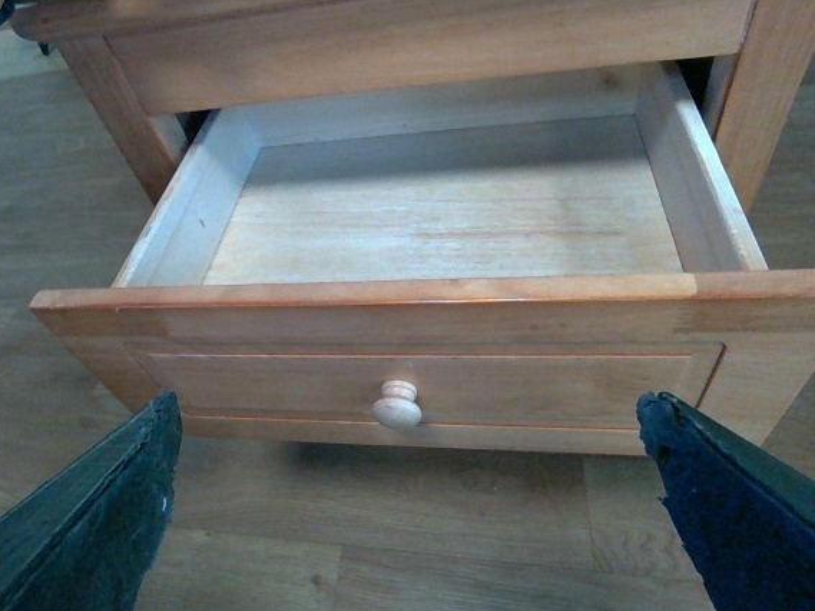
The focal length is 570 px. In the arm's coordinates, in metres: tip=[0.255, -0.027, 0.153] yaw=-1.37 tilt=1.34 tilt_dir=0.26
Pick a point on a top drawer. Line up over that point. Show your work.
Top drawer: pixel (371, 294)
Going straight down, the gripper lands: below the image
Offset right in the image ≈ -0.023 m
Offset up in the image ≈ 0.120 m
Image right, in the arm's axes = (cos(yaw), sin(yaw)) = (cos(-1.37), sin(-1.37)) = (0.199, -0.980)
Image up, in the arm's axes = (-sin(yaw), cos(yaw)) = (0.980, 0.199)
Move = offset right × image right + offset up × image up = -0.023 × (0.199, -0.980) + 0.120 × (0.980, 0.199) = (0.113, 0.046) m
Target = tip + move = (0.255, -0.027) + (0.113, 0.046) = (0.368, 0.019) m
Distance to move = √(0.113² + 0.046²) = 0.122 m
Lined up already (within 0.02 m)? 0.122 ≥ 0.02, so no
